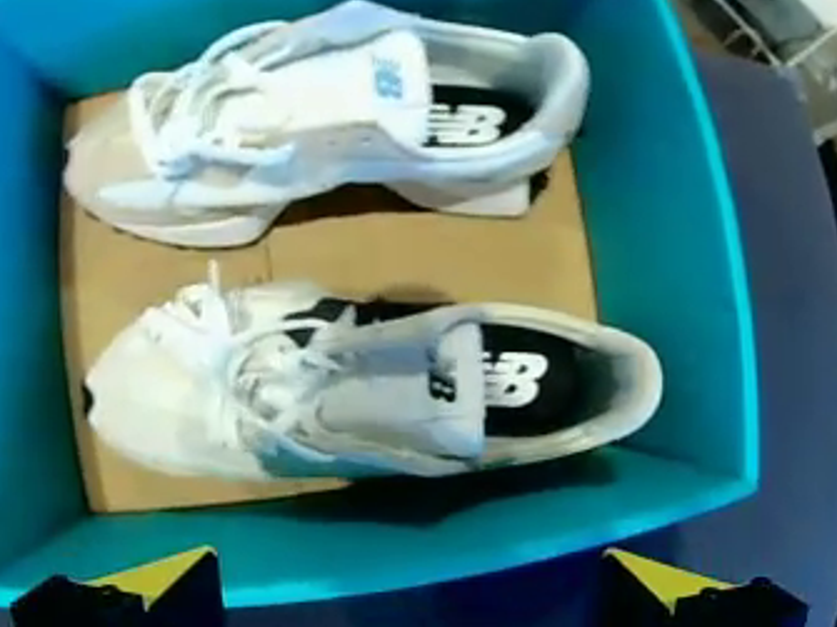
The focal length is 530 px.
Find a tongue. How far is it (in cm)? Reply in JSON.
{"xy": [413, 395], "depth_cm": 20.9}
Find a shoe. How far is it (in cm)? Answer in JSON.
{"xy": [363, 91], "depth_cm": 21.5}
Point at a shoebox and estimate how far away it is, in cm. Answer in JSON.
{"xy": [81, 26], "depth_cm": 20.6}
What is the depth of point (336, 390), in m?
0.216
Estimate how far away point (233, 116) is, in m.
0.215
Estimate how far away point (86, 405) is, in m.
0.240
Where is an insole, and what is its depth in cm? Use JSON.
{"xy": [468, 116], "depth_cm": 27.6}
